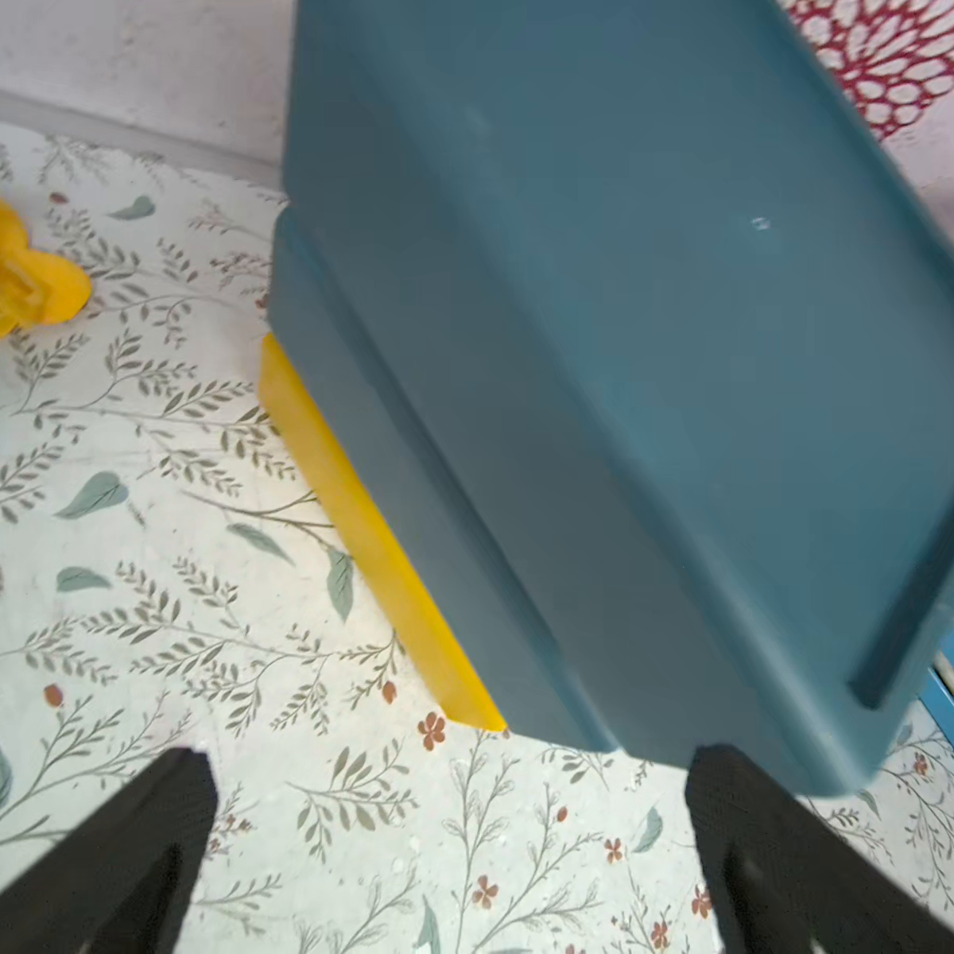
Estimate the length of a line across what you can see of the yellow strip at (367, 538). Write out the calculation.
True size ≈ 19.8 cm
Endpoints: (262, 363), (480, 727)
Size in the image = √((480 − 262)² + (727 − 363)²) = 424 px
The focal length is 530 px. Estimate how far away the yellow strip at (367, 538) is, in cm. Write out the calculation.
Distance from the camera = focal length × true size / size in the image = 530 × 19.8 / 424 = 24.8 cm
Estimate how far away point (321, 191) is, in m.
0.16
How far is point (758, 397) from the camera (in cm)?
13.4
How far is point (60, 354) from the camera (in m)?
0.28
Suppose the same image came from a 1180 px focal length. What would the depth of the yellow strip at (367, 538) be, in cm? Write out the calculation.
Distance from the camera = focal length × true size / size in the image = 1180 × 19.8 / 424 = 55.1 cm
